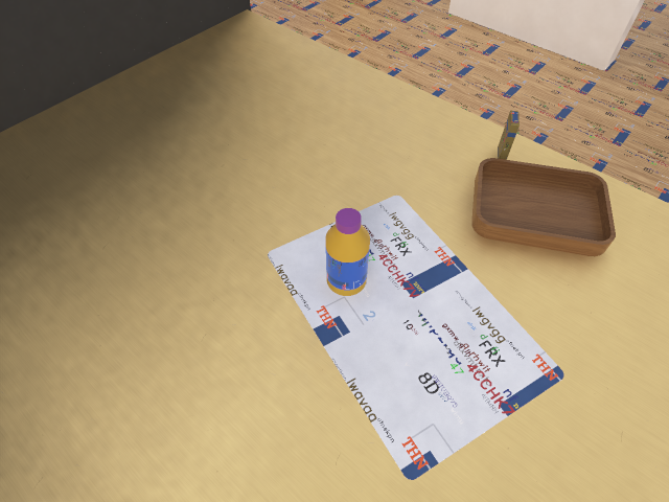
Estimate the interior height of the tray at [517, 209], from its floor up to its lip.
2.2 centimetres.

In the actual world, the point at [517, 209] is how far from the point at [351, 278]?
30.3 centimetres.

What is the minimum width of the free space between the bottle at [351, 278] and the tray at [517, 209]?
18.4 centimetres.

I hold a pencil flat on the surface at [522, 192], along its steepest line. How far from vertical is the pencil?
90°.

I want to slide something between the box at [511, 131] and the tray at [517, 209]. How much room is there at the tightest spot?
2.3 centimetres.

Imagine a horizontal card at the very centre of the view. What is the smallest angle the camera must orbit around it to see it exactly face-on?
37°.

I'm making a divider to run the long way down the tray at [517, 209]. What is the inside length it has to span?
18.2 centimetres.

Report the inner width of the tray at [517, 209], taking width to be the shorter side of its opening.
13.7 centimetres.

